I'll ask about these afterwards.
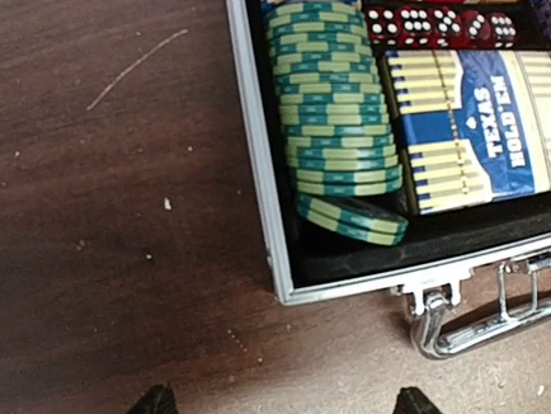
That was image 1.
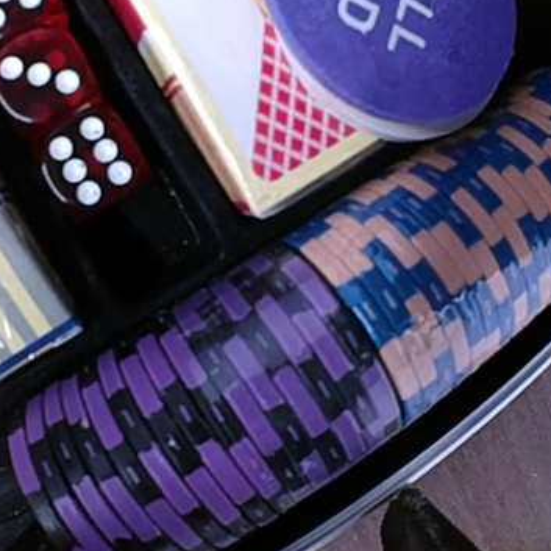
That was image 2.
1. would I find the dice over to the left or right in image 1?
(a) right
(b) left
a
